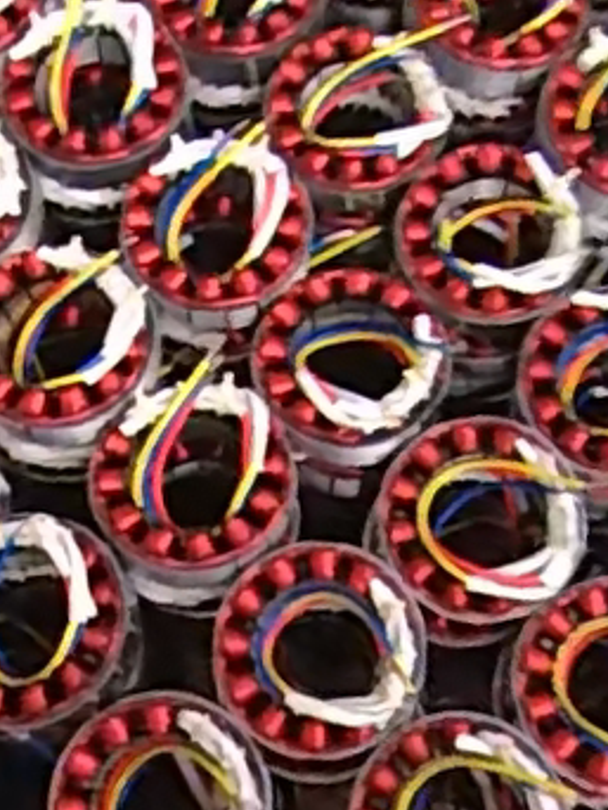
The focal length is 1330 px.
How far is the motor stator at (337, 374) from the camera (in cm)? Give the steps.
Edge pixels: (288, 288), (405, 443)
True size ~ 8.7 cm
Size in pixels = sqrt((405 - 288)**2 + (443 - 288)**2) = 194 px
Distance = focal length * true size / size in pixels = 1330 * 8.7 / 194 = 59.6 cm
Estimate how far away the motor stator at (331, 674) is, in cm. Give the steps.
Edge pixels: (317, 542), (317, 779)
True size ~ 10.0 cm
Size in pixels = 779 - 542 = 237 px
Distance = focal length * true size / size in pixels = 1330 * 10.0 / 237 = 56.1 cm
